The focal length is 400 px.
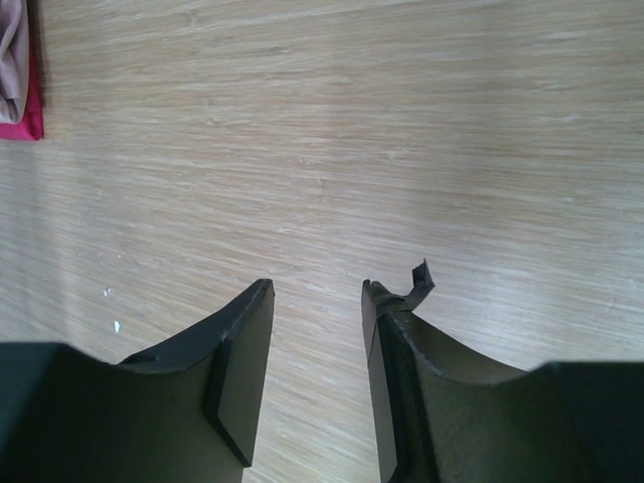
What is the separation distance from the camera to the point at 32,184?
49.9cm

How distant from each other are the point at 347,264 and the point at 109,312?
1.083 feet

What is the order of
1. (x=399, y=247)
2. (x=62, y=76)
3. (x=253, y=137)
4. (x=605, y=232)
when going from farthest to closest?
(x=62, y=76) → (x=253, y=137) → (x=399, y=247) → (x=605, y=232)

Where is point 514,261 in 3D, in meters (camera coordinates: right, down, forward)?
(0.110, 0.012, 0.226)

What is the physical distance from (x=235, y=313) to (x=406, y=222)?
0.565ft

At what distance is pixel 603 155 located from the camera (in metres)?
0.195

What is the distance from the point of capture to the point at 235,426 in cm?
9.3

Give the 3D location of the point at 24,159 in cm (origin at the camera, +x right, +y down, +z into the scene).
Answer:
(-38.1, -10.4, 49.7)

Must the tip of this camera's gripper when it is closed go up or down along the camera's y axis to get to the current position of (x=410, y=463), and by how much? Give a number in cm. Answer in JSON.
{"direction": "down", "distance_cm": 2.6}

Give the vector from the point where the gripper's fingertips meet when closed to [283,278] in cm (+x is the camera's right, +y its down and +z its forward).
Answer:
(-2.9, 1.2, 16.6)

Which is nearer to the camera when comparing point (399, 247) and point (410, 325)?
point (410, 325)

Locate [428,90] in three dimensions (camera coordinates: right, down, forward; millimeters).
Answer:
(62, -89, 233)

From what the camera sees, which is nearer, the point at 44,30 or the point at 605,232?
the point at 605,232

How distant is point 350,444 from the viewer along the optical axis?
0.313 metres

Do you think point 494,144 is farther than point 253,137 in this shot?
No

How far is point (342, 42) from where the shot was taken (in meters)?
0.254

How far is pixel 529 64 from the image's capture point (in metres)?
0.204

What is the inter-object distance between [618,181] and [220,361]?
0.691 ft

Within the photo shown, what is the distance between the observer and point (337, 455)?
32.2 cm

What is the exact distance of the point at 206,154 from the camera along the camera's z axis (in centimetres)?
33.4

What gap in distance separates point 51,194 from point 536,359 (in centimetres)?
53.7

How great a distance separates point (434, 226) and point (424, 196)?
0.065 feet

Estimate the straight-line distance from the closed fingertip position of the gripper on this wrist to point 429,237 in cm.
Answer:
12.3

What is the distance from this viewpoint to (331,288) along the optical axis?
29.4cm

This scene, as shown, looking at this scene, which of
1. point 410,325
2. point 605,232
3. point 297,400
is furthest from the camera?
point 297,400

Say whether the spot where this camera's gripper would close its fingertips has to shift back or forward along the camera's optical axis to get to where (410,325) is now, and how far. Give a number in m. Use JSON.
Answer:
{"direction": "back", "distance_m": 0.050}

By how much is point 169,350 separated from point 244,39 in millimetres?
277
